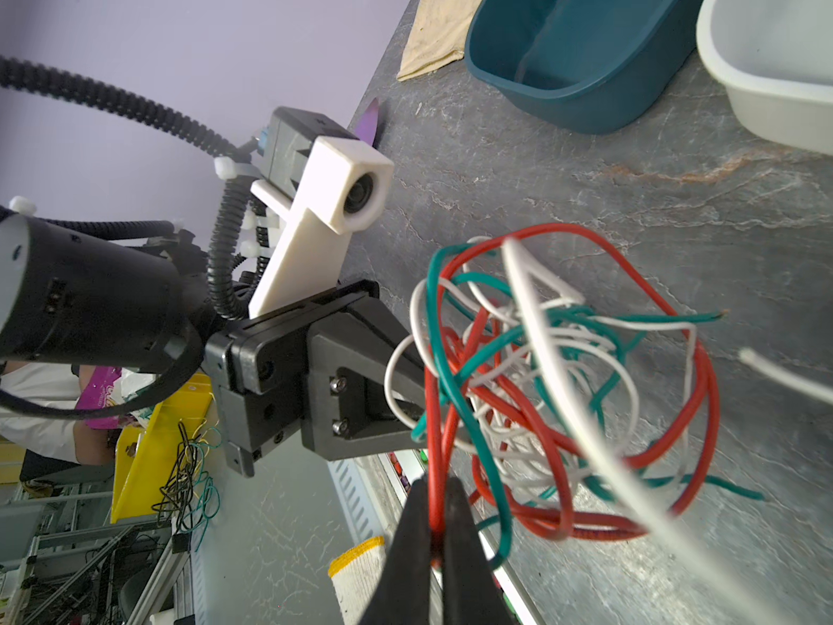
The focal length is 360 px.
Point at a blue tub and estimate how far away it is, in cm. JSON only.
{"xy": [581, 55], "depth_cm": 29.2}
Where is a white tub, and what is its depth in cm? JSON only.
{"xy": [820, 62], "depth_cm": 18.9}
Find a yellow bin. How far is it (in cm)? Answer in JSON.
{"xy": [141, 474], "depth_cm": 62.9}
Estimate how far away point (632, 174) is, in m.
0.245
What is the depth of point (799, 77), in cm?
19.3
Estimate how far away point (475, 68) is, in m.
0.282
